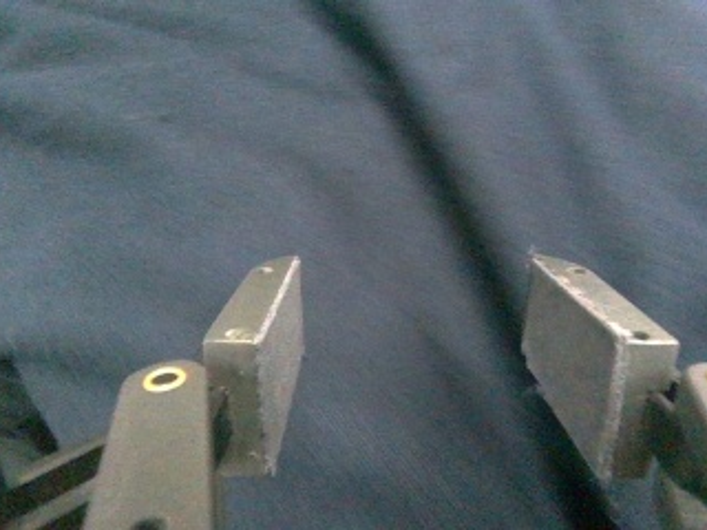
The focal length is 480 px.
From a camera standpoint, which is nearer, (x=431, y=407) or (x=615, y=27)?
(x=431, y=407)

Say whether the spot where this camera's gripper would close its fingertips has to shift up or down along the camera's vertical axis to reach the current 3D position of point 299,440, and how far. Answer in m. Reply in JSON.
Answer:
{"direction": "down", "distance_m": 0.044}

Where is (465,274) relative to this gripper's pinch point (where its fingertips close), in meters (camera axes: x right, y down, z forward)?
(0.025, -0.003, 0.047)

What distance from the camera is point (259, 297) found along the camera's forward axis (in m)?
0.090

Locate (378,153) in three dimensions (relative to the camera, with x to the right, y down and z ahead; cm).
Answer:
(1.0, -4.3, 18.4)

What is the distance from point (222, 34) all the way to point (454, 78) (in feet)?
0.340

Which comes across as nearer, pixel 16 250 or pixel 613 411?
pixel 613 411

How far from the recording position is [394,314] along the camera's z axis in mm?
153

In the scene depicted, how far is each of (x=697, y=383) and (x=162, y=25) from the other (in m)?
0.238

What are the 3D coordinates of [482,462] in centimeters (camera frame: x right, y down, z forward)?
(3.6, 5.6, 13.4)

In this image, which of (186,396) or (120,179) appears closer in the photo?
(186,396)

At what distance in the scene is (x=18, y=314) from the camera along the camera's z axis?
0.511 ft

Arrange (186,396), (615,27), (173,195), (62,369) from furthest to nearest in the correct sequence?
(615,27) > (173,195) > (62,369) > (186,396)

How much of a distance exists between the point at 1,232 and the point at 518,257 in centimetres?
18.2

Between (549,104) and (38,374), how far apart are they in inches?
8.21

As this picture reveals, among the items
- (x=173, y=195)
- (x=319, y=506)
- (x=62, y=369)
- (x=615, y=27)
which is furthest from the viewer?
(x=615, y=27)

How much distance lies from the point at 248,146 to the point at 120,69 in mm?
70

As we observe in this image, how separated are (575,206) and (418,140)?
0.063 metres

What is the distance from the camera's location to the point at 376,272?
0.527 ft

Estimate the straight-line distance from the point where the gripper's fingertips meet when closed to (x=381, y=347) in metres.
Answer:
0.042

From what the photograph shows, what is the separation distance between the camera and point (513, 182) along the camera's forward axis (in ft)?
0.576

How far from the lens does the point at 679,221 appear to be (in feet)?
0.542

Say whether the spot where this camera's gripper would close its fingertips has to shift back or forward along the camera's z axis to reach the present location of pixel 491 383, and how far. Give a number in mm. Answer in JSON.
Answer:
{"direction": "forward", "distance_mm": 31}

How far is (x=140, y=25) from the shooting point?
213mm

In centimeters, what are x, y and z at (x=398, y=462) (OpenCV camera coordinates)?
(1.3, 5.5, 13.3)

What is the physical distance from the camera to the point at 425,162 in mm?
181

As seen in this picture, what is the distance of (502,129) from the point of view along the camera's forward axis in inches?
7.38
